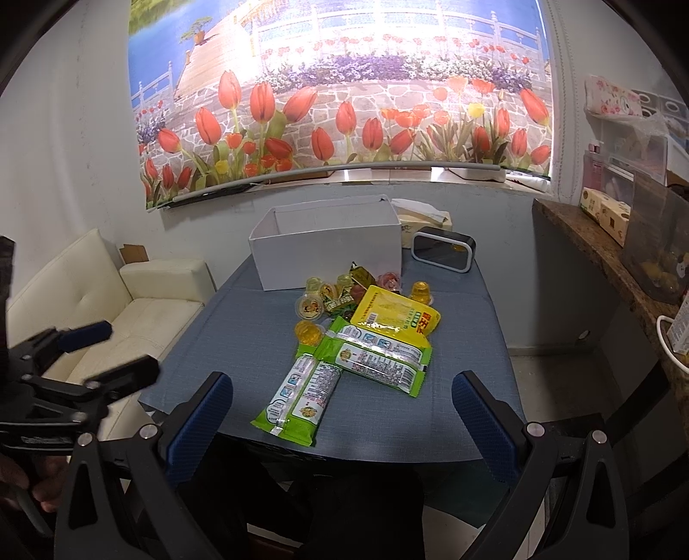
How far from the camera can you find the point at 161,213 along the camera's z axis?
35.70 inches

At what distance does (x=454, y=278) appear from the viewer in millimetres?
504

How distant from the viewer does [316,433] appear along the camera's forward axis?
286 mm

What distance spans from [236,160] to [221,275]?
1.684 feet

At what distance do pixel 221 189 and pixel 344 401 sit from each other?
2.466 feet

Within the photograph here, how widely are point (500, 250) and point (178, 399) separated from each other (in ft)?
3.045

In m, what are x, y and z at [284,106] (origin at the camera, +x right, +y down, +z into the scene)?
(-0.154, -0.536, 0.588)

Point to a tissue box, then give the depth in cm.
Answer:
(420, 222), 56.4 cm

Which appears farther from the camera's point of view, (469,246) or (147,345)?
(147,345)

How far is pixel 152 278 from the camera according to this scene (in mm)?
1009

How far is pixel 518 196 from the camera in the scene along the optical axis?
62.5 cm

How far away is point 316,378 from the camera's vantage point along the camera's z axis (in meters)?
0.334

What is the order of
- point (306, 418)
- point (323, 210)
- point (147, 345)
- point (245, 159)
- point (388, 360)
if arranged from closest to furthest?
1. point (306, 418)
2. point (388, 360)
3. point (323, 210)
4. point (245, 159)
5. point (147, 345)

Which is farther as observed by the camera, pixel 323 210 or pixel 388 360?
pixel 323 210

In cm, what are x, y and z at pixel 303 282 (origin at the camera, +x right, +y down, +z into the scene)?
(-7.1, -3.0, 52.4)

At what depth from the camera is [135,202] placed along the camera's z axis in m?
0.896

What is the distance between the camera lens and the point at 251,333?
437 mm

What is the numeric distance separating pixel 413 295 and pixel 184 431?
42.6 centimetres

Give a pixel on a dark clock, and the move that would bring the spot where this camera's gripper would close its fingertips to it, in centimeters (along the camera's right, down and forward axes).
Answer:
[444, 249], offset (21.6, -13.7, 38.4)
